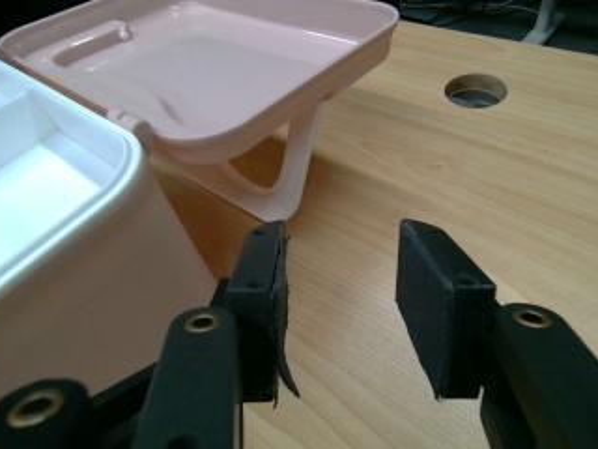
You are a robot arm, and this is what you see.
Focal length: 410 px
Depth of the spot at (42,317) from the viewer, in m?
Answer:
0.132
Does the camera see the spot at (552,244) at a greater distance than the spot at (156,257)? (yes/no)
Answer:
yes
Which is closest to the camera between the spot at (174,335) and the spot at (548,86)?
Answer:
spot at (174,335)
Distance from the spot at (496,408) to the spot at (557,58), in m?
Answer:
0.380
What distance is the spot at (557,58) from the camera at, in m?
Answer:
0.345
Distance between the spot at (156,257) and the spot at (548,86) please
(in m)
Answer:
0.331
